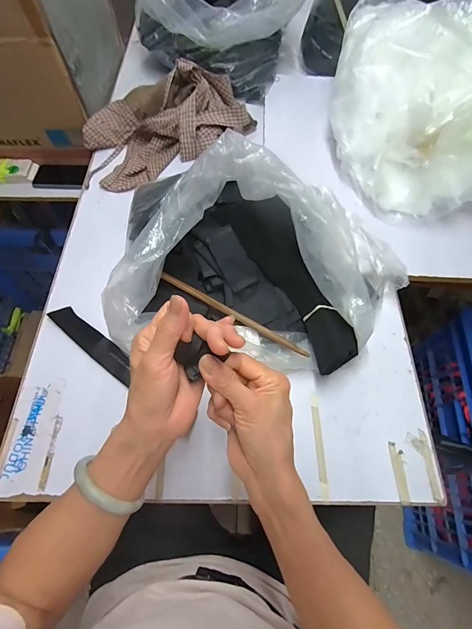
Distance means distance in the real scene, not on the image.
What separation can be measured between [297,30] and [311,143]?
1.241 ft

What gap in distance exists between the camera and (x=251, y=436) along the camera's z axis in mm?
259

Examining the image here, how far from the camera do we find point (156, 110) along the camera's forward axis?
2.364 ft

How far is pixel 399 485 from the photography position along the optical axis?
434mm

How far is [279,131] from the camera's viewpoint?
750 mm

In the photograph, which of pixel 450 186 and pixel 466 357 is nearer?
pixel 450 186

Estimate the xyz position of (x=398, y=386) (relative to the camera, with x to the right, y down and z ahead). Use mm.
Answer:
(248, 109, 491)

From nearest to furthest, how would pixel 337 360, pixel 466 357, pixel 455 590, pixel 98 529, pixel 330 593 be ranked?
1. pixel 330 593
2. pixel 98 529
3. pixel 337 360
4. pixel 466 357
5. pixel 455 590

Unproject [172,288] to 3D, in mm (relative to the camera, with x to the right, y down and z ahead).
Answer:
(-104, -43, 527)

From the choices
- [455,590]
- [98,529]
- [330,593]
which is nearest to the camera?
[330,593]

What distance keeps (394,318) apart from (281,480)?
1.270ft

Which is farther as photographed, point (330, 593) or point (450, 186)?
point (450, 186)

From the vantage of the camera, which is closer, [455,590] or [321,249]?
[321,249]

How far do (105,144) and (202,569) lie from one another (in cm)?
81.7

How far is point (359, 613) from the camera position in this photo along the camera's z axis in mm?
247

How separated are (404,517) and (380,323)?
892mm

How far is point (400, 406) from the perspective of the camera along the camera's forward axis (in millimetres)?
477

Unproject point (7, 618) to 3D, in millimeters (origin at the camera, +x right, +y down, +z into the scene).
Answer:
(-172, 228, 241)

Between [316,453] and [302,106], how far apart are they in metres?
0.768

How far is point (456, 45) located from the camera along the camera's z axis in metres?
0.535

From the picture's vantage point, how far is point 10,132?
0.794m

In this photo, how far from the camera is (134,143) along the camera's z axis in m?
0.737
